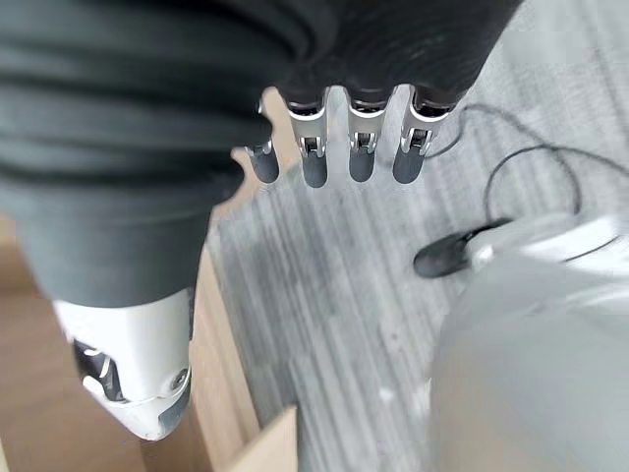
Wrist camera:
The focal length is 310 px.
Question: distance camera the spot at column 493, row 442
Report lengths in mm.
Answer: about 142 mm

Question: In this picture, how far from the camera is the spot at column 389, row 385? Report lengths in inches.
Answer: about 24.9 in

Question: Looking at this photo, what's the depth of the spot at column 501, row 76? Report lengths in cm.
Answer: about 51.9 cm

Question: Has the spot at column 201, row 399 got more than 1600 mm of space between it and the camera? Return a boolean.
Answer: false

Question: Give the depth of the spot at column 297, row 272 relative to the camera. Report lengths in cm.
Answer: about 71.6 cm

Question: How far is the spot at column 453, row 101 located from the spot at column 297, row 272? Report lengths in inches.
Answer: about 23.9 in

